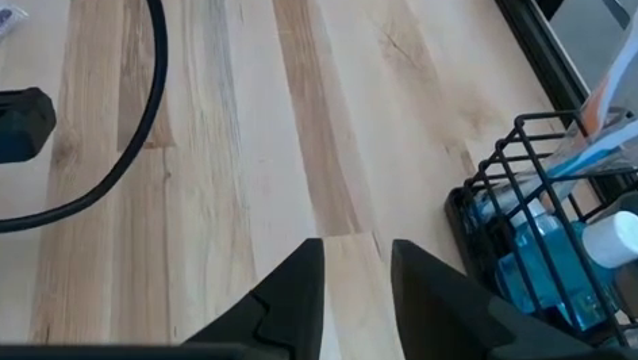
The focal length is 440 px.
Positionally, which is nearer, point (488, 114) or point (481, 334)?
point (481, 334)

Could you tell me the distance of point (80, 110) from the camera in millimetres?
325

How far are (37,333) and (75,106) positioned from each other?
164 mm

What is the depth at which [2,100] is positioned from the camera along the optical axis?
20.4cm

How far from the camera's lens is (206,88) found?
0.348 metres

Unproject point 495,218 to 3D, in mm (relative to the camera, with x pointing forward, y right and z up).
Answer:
(279, 112, -25)

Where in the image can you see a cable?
(160, 60)

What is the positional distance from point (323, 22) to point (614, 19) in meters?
1.973

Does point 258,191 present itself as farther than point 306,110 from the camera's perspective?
No

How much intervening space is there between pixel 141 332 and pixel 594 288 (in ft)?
0.778

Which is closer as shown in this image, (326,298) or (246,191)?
(326,298)

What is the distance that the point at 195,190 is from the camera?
30.3cm

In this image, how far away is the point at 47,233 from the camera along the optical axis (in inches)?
10.87

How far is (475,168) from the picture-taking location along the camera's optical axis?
34.0cm

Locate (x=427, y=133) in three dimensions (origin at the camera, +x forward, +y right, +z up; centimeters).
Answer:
(35.3, 8.7, 3.7)

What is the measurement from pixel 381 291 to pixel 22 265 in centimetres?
22.3

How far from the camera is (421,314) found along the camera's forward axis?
82 mm

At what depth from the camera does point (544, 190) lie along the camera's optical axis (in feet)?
0.718
